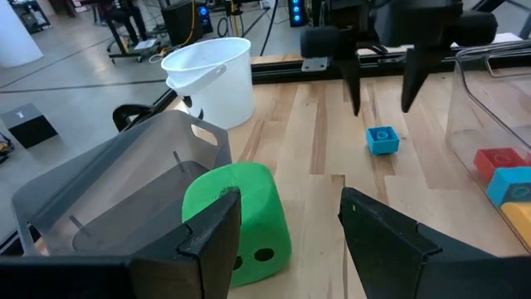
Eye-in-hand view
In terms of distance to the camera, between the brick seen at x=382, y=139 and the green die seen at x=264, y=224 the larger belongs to the brick.
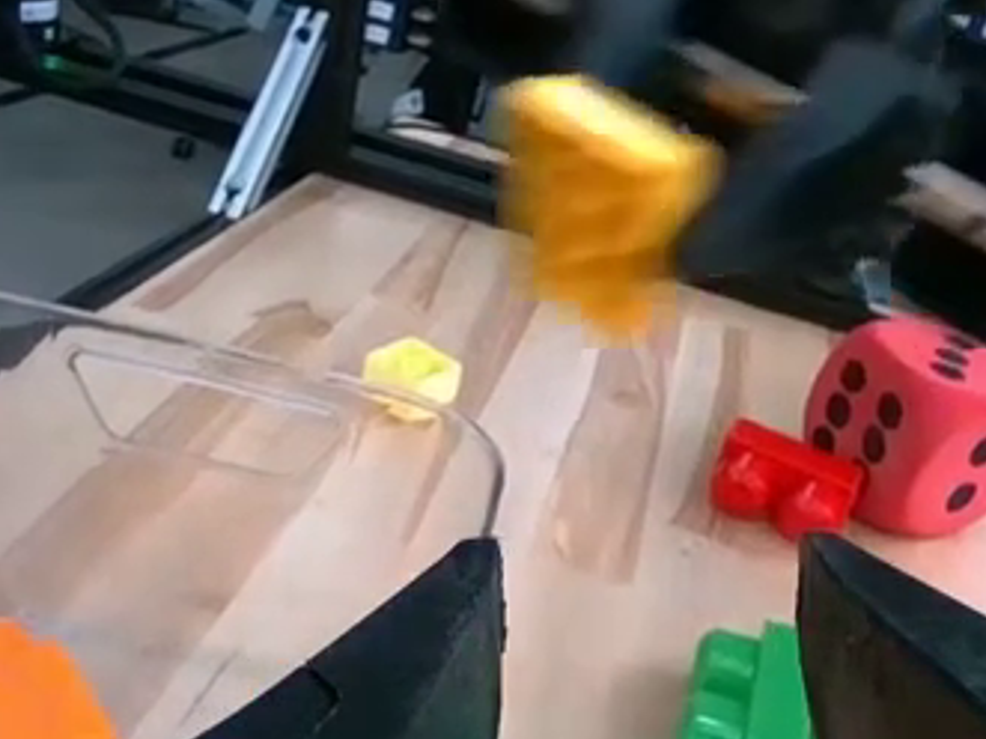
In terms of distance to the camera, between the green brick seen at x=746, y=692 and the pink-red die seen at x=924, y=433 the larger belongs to the pink-red die.
